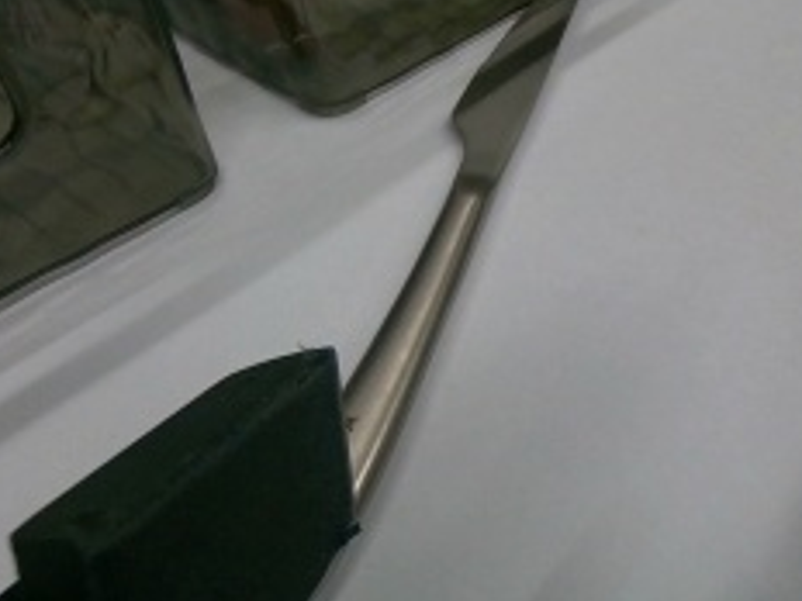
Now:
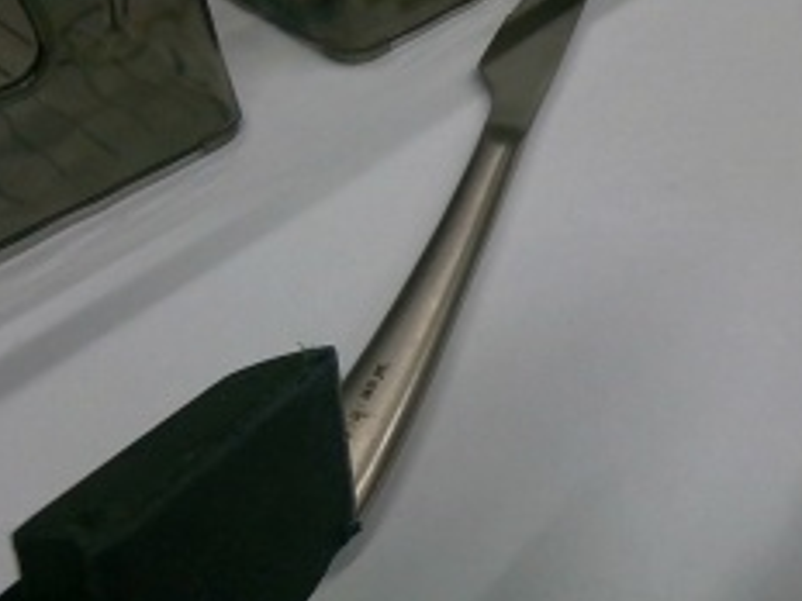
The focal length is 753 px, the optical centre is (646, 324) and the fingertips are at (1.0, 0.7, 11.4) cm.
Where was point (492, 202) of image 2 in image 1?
[463, 251]
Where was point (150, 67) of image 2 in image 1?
[128, 126]
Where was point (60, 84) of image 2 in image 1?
[39, 147]
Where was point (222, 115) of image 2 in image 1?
[199, 171]
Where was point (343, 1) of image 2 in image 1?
[319, 56]
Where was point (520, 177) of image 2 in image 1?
[491, 225]
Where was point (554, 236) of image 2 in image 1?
[526, 283]
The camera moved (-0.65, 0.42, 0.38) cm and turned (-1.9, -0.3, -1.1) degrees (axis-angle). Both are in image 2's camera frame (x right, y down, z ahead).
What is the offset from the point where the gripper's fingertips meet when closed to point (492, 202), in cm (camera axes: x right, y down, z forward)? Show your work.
Match in image 1: (463, 251)
Lens distortion: small
Without the rotation = (463, 251) rotated by (1.9, 0.3, 1.1) degrees = (468, 222)
Shift in x = 468 - 492 = -24 px
Pixels from centre = 468 - 646 = -178 px
Depth = (focal length * move right - pixels from centre * move ahead) / shift = (753 * (-0.65) - (-178) * 0.38) / (-24) = (-489.45 - (-67.64)) / (-24) = -421.81 / (-24) = 17.6 cm
Right of the camera = (x - centre x) * depth / focal length = (492 - 646) * 17.6 / 753 = -3.6 cm
Down from the camera = (y - centre y) * depth / focal length = (202 - 324) * 17.6 / 753 = -2.9 cm
Offset = (right, down, depth) - fingertips = (-3.6, -2.9, 17.6) - (1.0, 0.7, 11.4) = (-4.6, -3.6, 6.2) cm
Between the fingers? no
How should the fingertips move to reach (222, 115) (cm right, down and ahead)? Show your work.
Match in image 1: (199, 171)
Lens distortion: small
Without the rotation = (199, 171) rotated by (1.9, 0.3, 1.1) degrees = (204, 137)
Shift in y = 137 - 115 = 22 px
Pixels from centre = 137 - 324 = -187 px
Depth = (focal length * move down - pixels from centre * move ahead) / shift = (753 * 0.42 - (-187) * 0.38) / 22 = (316.26 - (-71.06)) / 22 = 387.32 / 22 = 17.6 cm
Right of the camera = (x - centre x) * depth / focal length = (222 - 646) * 17.6 / 753 = -9.9 cm
Down from the camera = (y - centre y) * depth / focal length = (115 - 324) * 17.6 / 753 = -4.9 cm
Offset = (right, down, depth) - fingertips = (-9.9, -4.9, 17.6) - (1.0, 0.7, 11.4) = (-10.9, -5.6, 6.2) cm
Between the fingers? no
